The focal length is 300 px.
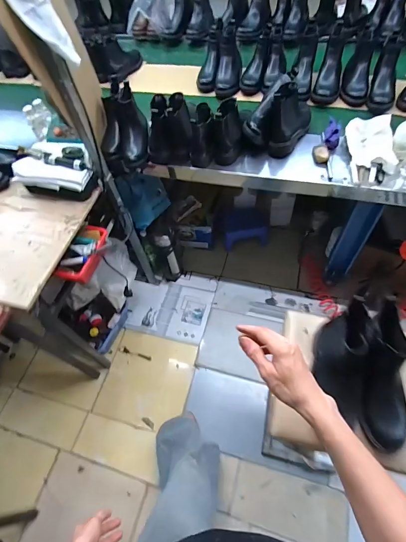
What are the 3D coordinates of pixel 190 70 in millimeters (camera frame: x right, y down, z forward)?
(-56, -923, 1394)

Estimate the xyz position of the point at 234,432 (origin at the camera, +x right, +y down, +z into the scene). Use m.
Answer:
(0.131, 0.676, 1.270)

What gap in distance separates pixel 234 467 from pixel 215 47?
1.76 m

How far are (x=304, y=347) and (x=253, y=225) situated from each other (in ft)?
3.96

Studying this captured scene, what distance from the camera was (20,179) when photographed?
106.0 centimetres

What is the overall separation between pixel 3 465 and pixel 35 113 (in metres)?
1.65

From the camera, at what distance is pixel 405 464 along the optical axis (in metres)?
0.57

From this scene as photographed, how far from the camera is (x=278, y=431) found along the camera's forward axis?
620 millimetres

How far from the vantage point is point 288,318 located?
0.77 m

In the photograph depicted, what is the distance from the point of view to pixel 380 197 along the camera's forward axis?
3.134 feet

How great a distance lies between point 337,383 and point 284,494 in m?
0.80

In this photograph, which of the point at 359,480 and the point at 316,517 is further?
the point at 316,517

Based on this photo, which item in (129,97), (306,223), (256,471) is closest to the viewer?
(129,97)

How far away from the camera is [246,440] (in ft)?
4.08

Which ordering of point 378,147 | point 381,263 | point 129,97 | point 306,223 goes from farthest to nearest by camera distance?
point 306,223, point 381,263, point 129,97, point 378,147

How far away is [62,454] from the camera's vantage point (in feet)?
4.33

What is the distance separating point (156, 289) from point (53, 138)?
896mm

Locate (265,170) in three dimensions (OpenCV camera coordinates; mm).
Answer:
(225, -359, 1089)

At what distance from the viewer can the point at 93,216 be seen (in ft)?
4.01

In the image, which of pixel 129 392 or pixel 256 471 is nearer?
pixel 256 471

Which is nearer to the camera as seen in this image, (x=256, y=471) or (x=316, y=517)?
(x=316, y=517)

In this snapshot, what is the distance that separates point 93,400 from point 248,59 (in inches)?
69.39

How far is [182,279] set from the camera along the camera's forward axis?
174.7 centimetres
